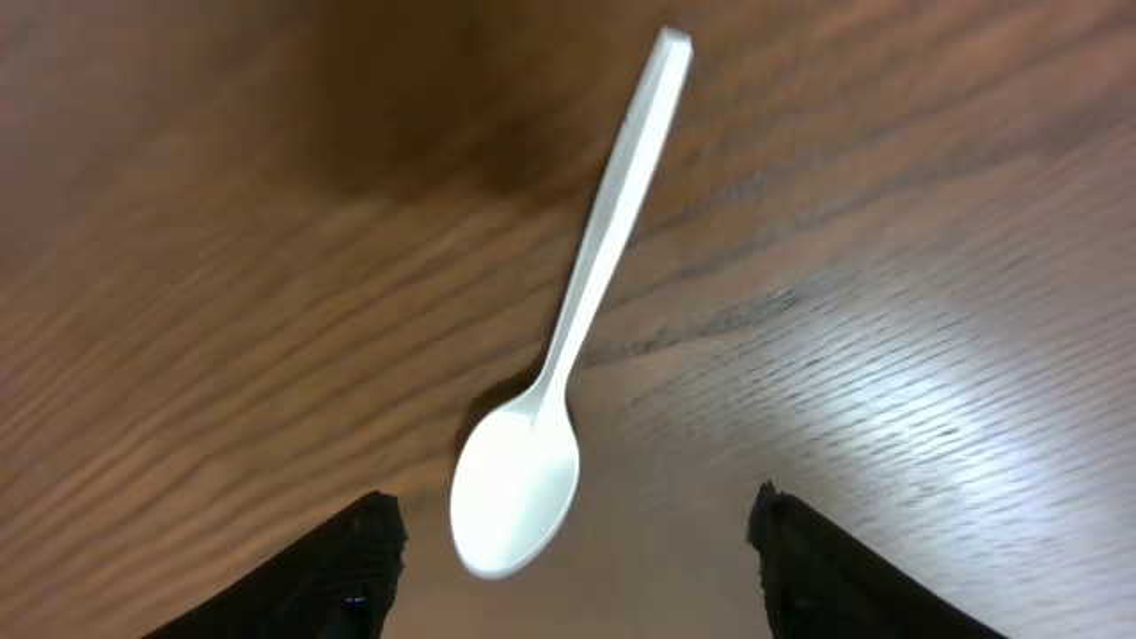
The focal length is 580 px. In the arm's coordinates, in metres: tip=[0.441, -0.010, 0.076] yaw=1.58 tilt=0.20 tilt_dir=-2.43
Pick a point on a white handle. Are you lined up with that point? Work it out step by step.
White handle: pixel (636, 151)
Spot straight below the gripper: (604, 352)
Offset right in the picture: about 0.008 m
Offset up in the picture: about 0.058 m
Picture right, in the arm's axes = (cos(yaw), sin(yaw)) = (cos(1.58), sin(1.58)) = (-0.009, 1.000)
Picture up, in the arm's axes = (-sin(yaw), cos(yaw)) = (-1.000, -0.009)
Move = offset right * picture right + offset up * picture up = 0.008 * (-0.009, 1.000) + 0.058 * (-1.000, -0.009) = (-0.058, 0.007) m
New position = tip + move = (0.441, -0.010) + (-0.058, 0.007) = (0.383, -0.003) m
Distance to move = sqrt((-0.058)^2 + 0.007^2) = 0.058 m
Lined up (within 0.02 m)? 0.058 >= 0.02, so no
